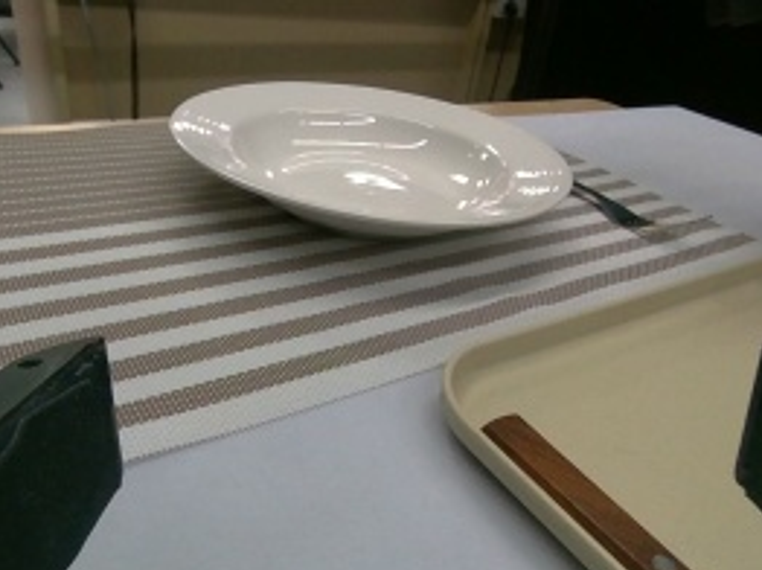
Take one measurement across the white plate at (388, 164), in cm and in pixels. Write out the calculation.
Physical size ≈ 19.8 cm
Opposite edges: (172, 128), (565, 194)
Apparent size = √((565 - 172)² + (194 - 128)²) = 399 px
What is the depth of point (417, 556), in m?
0.168
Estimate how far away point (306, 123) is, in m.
0.392
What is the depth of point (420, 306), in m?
0.271
